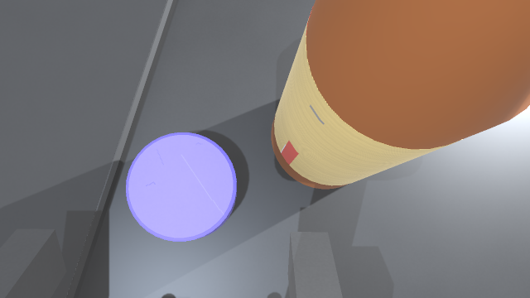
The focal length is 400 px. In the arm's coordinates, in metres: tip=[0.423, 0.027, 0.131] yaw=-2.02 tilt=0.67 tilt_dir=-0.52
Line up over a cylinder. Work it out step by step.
Cylinder: pixel (181, 187)
Spot straight below the gripper: (188, 245)
Error right in the picture ~ 0.000 m
Error up in the picture ~ 0.020 m
Picture right, in the arm's axes = (cos(yaw), sin(yaw)) = (cos(-2.02), sin(-2.02)) = (-0.434, -0.901)
Picture up, in the arm's axes = (-sin(yaw), cos(yaw)) = (0.901, -0.434)
Move = error right * picture right + error up * picture up = 0.000 * (-0.434, -0.901) + 0.020 * (0.901, -0.434) = (0.018, -0.009) m
Goal = tip + move = (0.423, 0.027) + (0.018, -0.009) = (0.441, 0.018) m
Distance to move = sqrt(0.018**2 + (-0.009)**2) = 0.02012 m
Already lined up (within 0.02 m)? 0.02012 >= 0.02, so no
